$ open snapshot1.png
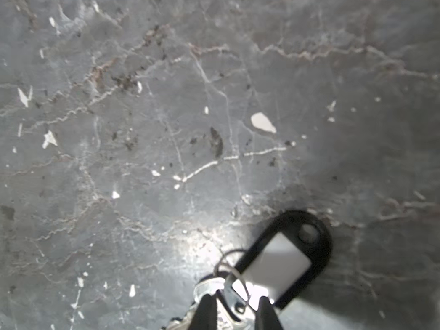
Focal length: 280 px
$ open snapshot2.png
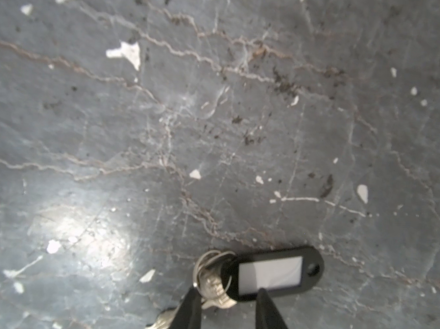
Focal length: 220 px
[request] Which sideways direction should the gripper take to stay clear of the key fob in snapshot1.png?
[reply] left
